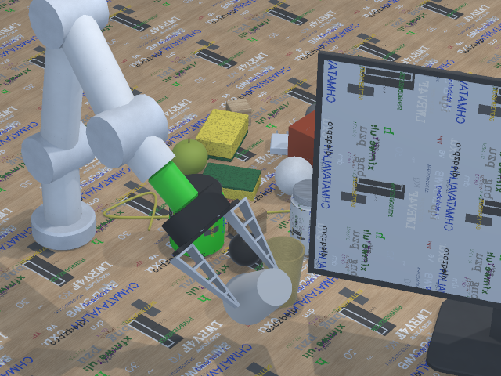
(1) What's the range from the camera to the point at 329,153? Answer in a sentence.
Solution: The estimated depth of the point at 329,153 from the camera is 2.11 m.
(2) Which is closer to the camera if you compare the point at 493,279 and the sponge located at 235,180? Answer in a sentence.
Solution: Of the point at 493,279 and the sponge located at 235,180, the shallower in depth is the point at 493,279.
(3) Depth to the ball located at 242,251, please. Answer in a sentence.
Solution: The scene depth at the ball located at 242,251 is 2.34 m.
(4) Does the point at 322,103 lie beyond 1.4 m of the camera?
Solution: yep
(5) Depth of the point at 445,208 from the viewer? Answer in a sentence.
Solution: The camera is separated from the point at 445,208 by 2.11 m.
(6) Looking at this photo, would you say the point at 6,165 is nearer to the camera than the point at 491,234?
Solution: nope
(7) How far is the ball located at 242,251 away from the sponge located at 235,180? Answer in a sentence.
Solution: Going straight from the ball located at 242,251 to the sponge located at 235,180 covers 0.21 m.
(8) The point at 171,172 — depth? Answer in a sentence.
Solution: The point at 171,172 lies at roughly 2.09 m from the camera.
